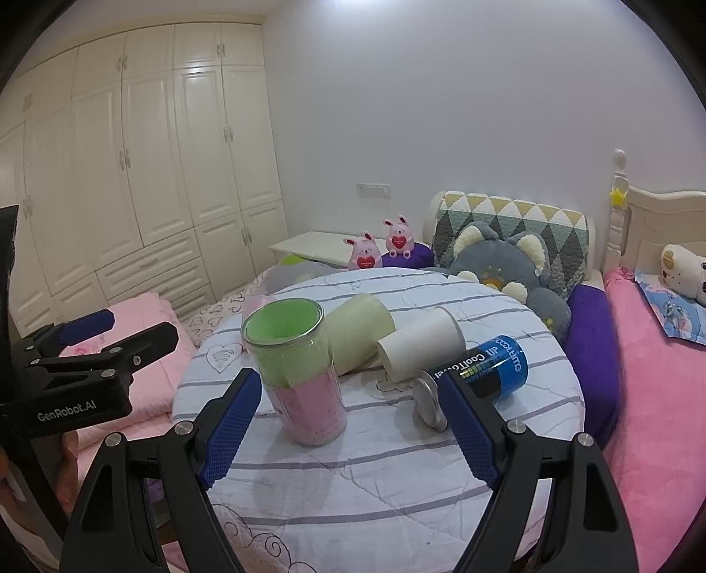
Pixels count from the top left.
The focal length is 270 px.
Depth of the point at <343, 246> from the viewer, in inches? Roughly 62 in from the viewpoint.
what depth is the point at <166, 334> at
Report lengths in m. Estimated at 0.13 m.
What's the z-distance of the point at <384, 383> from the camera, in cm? 31 cm from the camera.
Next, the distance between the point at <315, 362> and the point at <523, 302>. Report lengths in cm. ~80 cm
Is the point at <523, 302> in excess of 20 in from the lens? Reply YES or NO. YES
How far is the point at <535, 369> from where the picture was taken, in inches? Close to 11 in.
